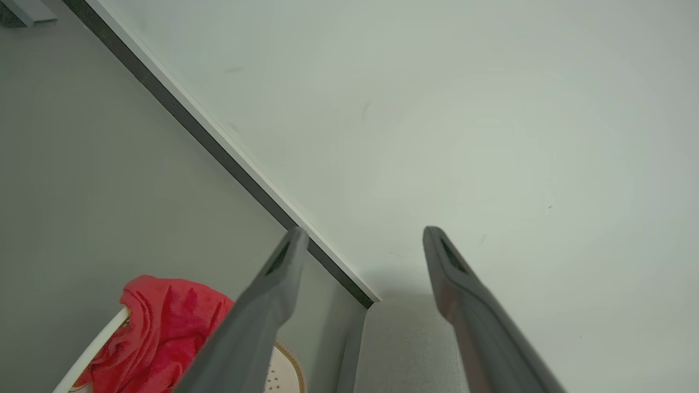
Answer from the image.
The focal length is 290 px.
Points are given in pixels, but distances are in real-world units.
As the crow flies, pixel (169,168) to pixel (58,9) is 36 cm.
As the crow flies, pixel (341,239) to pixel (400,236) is 16 cm.
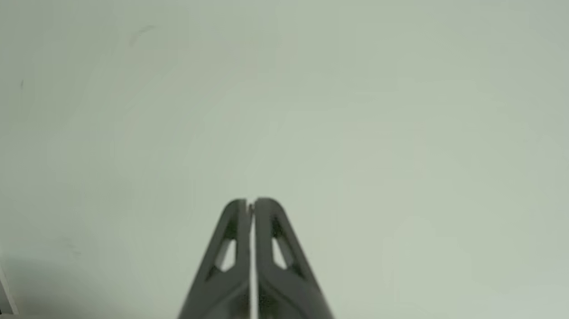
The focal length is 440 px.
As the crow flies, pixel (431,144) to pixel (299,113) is 20 cm.
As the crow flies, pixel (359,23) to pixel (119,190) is 43 cm.
